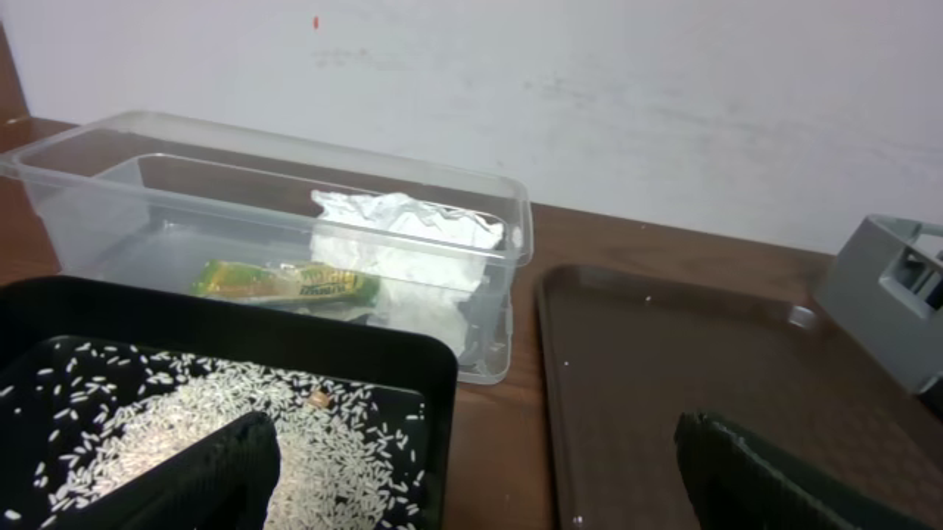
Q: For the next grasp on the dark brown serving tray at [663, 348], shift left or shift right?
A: Right.
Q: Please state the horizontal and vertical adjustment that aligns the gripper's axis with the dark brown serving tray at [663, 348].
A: Right: 158 millimeters, down: 167 millimeters.
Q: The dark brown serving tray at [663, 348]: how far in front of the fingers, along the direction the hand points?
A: Approx. 260 millimeters.
